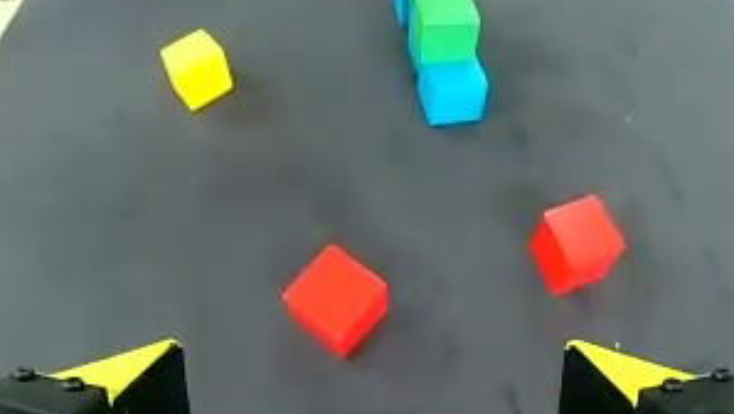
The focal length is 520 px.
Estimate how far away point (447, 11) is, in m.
0.260
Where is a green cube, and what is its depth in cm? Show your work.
Pixel: (444, 18)
Edge pixels: (413, 29), (479, 24)
Apparent span = sqrt((479 - 413)**2 + (29 - 24)**2) = 66 px
True span ~ 3.4 cm
Distance = focal length * true span / apparent span = 520 * 3.4 / 66 = 26.8 cm
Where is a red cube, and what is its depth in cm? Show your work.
Pixel: (336, 296)
Edge pixels: (304, 269), (371, 327)
Apparent span = sqrt((371 - 304)**2 + (327 - 269)**2) = 89 px
True span ~ 3.5 cm
Distance = focal length * true span / apparent span = 520 * 3.5 / 89 = 20.4 cm
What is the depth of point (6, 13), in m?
1.662
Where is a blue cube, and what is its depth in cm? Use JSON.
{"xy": [451, 87], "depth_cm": 27.1}
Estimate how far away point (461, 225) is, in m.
0.253
